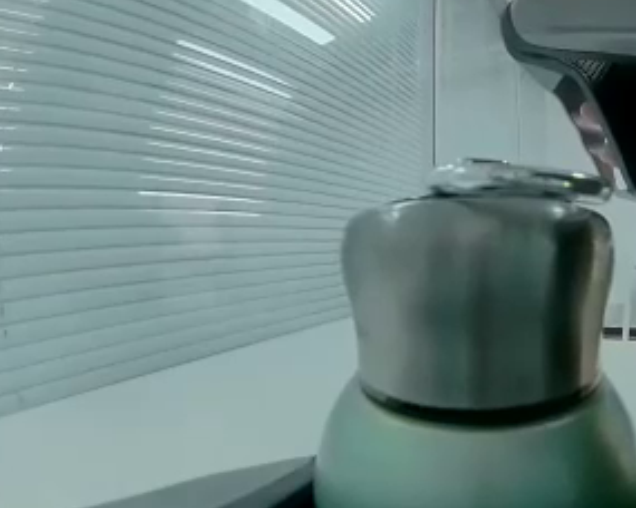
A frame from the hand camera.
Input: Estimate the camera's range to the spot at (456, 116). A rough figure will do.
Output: 110 centimetres.
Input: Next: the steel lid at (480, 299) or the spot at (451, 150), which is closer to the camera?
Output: The steel lid at (480, 299).
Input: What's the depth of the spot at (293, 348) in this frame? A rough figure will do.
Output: 50 centimetres.
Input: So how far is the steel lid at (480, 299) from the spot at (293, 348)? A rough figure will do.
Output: 45 centimetres.
